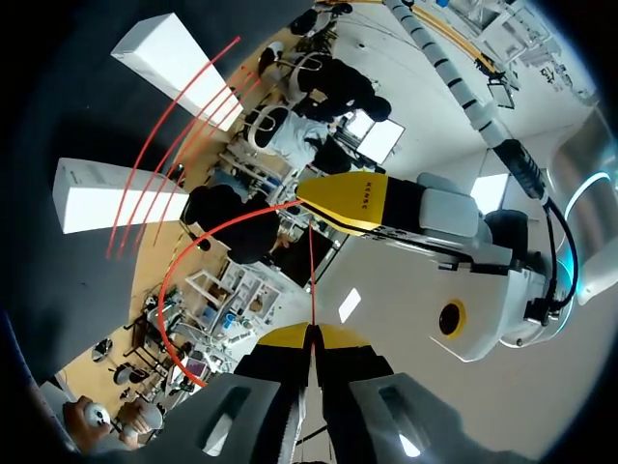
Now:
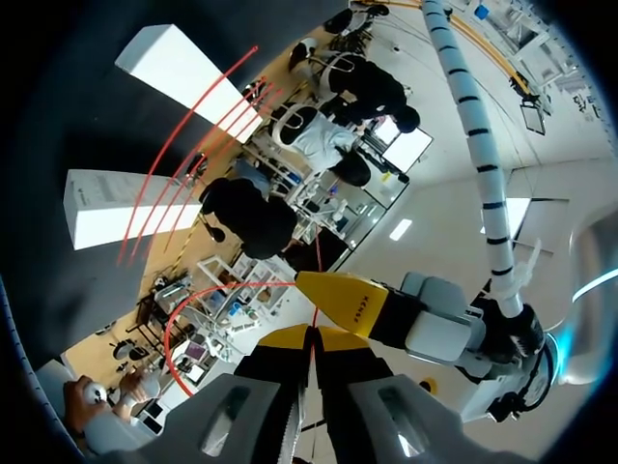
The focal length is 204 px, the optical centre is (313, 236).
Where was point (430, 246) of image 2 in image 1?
hidden
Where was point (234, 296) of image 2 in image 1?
[225, 308]
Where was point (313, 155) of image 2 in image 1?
[289, 155]
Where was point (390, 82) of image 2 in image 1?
[358, 76]
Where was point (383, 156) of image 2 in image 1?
[358, 151]
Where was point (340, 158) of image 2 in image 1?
[316, 151]
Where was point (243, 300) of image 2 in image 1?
[236, 312]
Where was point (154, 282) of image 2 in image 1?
[144, 302]
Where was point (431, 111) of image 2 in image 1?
[399, 102]
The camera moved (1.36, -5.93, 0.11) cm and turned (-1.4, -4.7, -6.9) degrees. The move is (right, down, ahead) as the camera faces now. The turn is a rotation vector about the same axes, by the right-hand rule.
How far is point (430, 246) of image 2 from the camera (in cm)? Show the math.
Same point in image 1: hidden, so can't triangulate
Estimated depth ≈ 291.0 cm
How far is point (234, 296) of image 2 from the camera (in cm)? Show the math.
Same point in image 1: (225, 308)
Lens distortion: too large to triangulate
Estimated depth ≈ 288.7 cm
